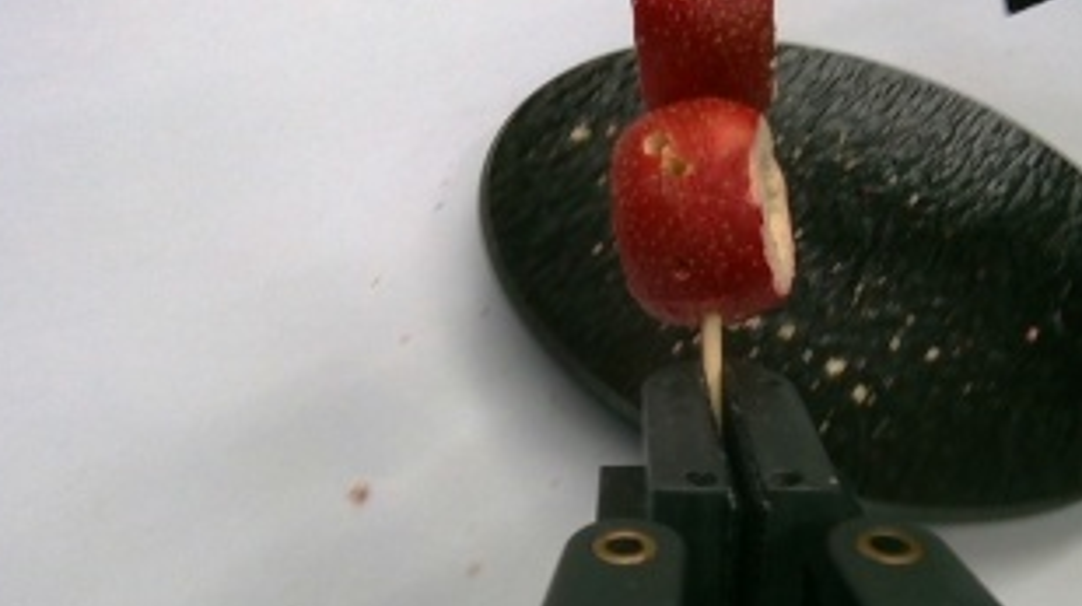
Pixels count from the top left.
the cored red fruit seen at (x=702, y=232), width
2.0 cm
